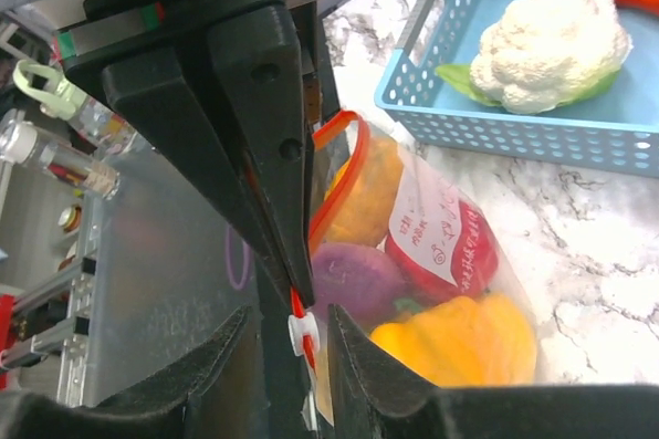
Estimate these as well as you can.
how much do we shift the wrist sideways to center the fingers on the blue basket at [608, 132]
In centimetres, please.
Right 21.7 centimetres.
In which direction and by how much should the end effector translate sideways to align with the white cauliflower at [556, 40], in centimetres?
Right 20.2 centimetres.
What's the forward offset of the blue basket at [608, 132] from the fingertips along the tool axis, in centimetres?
About 17.5 centimetres.
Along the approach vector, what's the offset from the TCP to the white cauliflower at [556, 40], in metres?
About 0.262 metres.
